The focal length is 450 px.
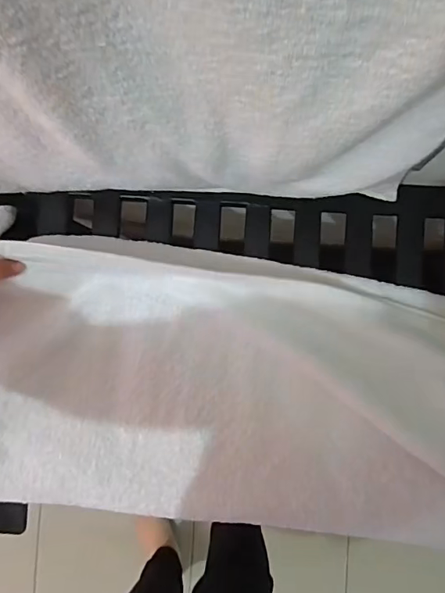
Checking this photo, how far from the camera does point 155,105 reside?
299 mm

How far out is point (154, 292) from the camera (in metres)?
0.545

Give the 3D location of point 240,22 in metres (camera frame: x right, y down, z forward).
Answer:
(0.008, -0.121, 0.198)

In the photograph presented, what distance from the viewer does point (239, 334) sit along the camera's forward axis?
538 millimetres

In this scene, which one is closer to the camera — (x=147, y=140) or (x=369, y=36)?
(x=369, y=36)

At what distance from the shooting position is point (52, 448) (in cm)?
53.9

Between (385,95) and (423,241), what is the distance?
357 millimetres

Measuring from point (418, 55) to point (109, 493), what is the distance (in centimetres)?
52.5

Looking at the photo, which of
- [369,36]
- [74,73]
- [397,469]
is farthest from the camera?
[397,469]

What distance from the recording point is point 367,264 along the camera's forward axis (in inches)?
21.81

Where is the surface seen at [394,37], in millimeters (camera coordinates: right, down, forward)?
(78, -117, 198)

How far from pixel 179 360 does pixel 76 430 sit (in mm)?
144

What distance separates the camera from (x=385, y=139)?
0.335 meters

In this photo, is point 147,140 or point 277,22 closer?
point 277,22

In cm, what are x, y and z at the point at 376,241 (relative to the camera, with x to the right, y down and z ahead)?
(19.6, -7.0, 55.7)

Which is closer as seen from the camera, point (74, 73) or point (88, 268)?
point (74, 73)

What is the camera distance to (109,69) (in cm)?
25.8

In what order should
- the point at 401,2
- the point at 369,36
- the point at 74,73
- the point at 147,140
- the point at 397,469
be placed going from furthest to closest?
1. the point at 397,469
2. the point at 147,140
3. the point at 74,73
4. the point at 369,36
5. the point at 401,2

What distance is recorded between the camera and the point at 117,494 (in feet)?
1.755

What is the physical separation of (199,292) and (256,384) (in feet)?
0.427

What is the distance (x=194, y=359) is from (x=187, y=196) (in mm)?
204

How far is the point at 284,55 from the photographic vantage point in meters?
0.219

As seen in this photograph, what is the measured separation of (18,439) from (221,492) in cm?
24.3
